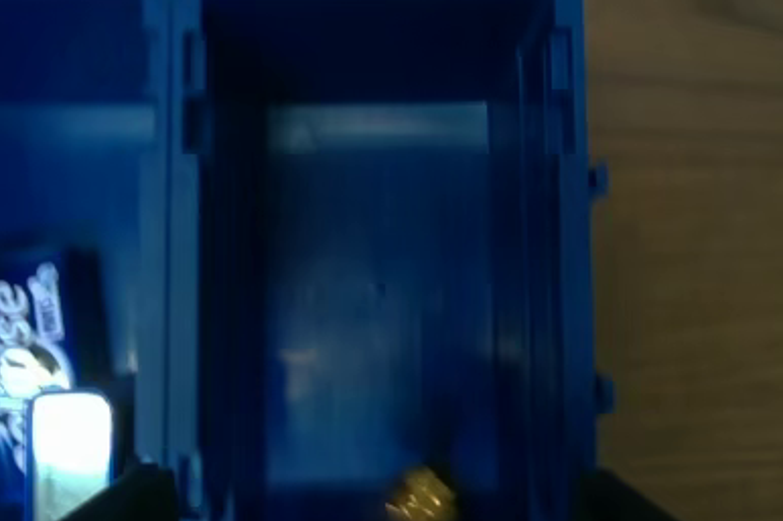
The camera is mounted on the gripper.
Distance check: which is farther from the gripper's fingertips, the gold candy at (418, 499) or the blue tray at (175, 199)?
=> gold candy
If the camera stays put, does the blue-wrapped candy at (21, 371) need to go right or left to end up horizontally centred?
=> right
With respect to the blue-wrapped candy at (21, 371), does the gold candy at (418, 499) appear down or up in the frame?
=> down
